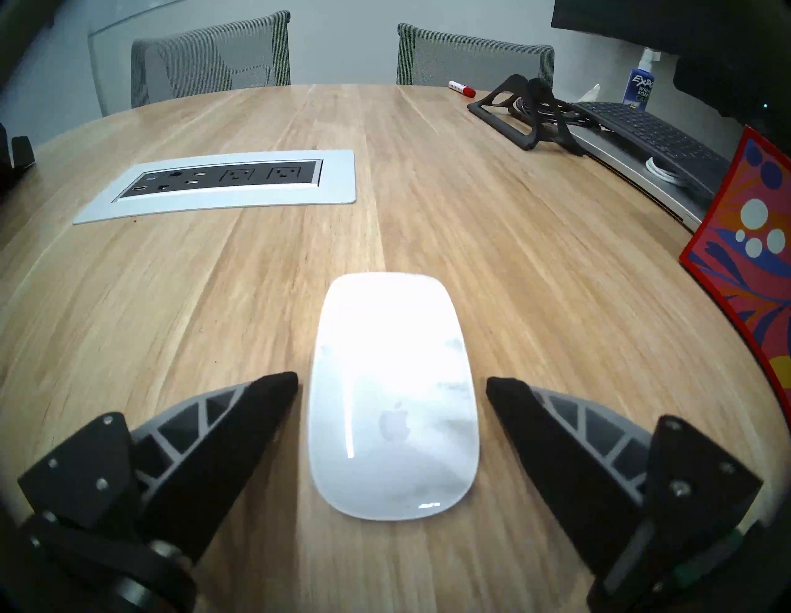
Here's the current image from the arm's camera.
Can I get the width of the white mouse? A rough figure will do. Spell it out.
six centimetres
